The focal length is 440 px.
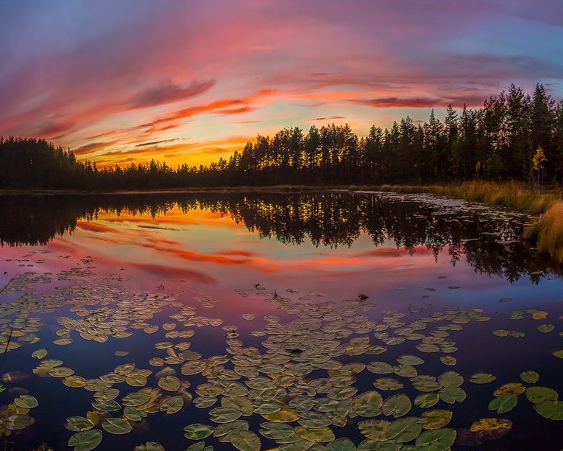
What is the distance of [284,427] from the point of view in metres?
3.98

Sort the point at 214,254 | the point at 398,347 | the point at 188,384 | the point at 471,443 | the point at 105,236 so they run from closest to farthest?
the point at 471,443, the point at 188,384, the point at 398,347, the point at 214,254, the point at 105,236

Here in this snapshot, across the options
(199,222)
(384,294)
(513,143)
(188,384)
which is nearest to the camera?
(188,384)

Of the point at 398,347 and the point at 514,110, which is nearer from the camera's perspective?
the point at 398,347

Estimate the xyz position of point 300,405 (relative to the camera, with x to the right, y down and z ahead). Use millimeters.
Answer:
(200, 1887, 4439)

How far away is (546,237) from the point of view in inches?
560

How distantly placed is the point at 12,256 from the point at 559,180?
2615 inches

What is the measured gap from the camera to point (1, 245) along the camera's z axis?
1815 cm

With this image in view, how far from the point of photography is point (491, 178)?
66298 millimetres

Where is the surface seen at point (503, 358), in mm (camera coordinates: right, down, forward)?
(3006, 1807, 5797)

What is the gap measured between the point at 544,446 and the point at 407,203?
1398 inches

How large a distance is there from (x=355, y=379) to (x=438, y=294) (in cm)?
489

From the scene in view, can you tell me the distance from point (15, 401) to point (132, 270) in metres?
7.79

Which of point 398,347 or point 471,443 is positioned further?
point 398,347

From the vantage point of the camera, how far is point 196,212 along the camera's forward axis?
3747cm

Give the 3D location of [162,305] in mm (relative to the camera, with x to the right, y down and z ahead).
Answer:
(-2349, 1601, 8640)

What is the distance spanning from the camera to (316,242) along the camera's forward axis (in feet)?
59.0

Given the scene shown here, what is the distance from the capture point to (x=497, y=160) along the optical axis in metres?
65.4

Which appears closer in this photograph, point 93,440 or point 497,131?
point 93,440

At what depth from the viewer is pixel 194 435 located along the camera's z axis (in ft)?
12.9

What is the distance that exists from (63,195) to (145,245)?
71.0 meters

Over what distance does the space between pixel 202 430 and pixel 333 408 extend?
4.38ft

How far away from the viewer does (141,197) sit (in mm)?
73690
